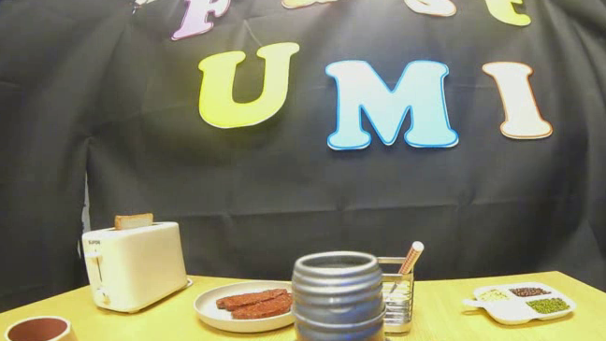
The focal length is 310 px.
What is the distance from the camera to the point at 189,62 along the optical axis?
3.094 ft

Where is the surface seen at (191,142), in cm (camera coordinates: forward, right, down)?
(86.9, -33.0, -10.6)

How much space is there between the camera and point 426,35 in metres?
0.775

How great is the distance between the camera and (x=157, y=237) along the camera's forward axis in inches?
21.46

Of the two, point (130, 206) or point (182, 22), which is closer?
point (130, 206)

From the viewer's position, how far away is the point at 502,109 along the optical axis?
2.238 feet

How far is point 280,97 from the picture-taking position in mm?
825

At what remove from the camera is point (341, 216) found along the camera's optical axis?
0.723m

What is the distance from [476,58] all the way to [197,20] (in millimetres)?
966

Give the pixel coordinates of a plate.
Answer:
(209, 310)

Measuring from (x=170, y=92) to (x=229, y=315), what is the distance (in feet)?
2.732

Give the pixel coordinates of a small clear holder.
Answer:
(398, 297)

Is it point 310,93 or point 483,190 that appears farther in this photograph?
point 310,93

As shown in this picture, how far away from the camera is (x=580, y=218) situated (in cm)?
56.3

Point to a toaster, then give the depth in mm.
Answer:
(134,263), 463 mm

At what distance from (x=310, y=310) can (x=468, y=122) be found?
76.7cm

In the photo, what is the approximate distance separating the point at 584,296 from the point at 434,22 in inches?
35.62

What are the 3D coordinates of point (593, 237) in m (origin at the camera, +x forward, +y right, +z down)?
(0.529, 0.773, 0.157)

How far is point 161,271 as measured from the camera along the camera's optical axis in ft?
1.746

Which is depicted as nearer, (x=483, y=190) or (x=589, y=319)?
(x=589, y=319)
